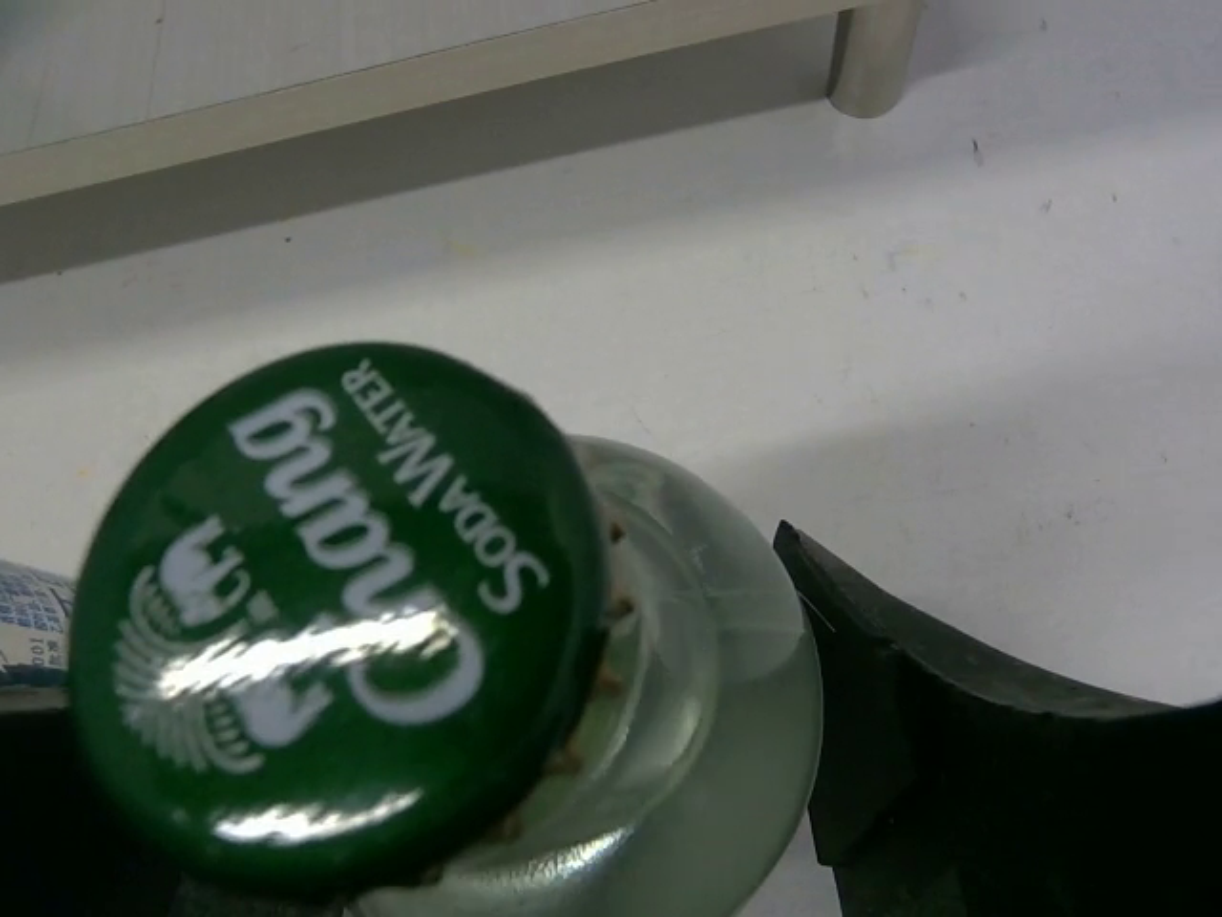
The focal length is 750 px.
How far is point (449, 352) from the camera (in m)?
0.240
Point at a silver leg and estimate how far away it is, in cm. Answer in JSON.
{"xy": [875, 33], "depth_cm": 22.5}
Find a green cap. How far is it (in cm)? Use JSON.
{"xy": [337, 621], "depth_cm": 5.2}
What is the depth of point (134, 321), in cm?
26.3
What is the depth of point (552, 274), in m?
0.245
